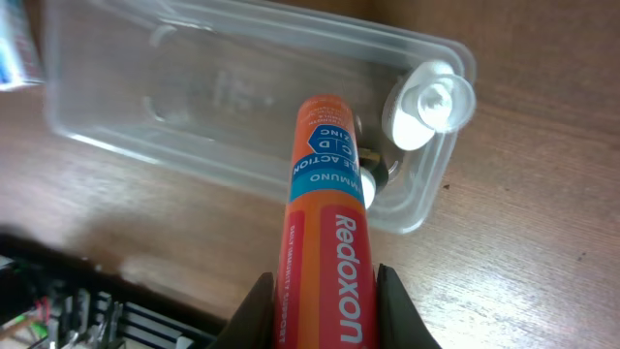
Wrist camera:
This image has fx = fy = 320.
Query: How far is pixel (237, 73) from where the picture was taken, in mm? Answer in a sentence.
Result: From where the picture was taken, pixel (237, 73) is about 329 millimeters away.
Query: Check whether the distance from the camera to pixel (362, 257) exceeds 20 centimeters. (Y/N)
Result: N.
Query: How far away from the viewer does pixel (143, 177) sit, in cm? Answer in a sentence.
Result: The z-distance from the camera to pixel (143, 177) is 37.6 centimeters.
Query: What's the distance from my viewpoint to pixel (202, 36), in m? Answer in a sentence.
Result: Pixel (202, 36) is at a depth of 0.329 meters.
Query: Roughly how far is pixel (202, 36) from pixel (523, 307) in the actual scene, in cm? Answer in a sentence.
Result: The direct distance between pixel (202, 36) and pixel (523, 307) works out to 43.4 centimeters.
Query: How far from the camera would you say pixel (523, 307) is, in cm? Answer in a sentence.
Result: Measured from the camera, pixel (523, 307) is 31.8 centimeters away.
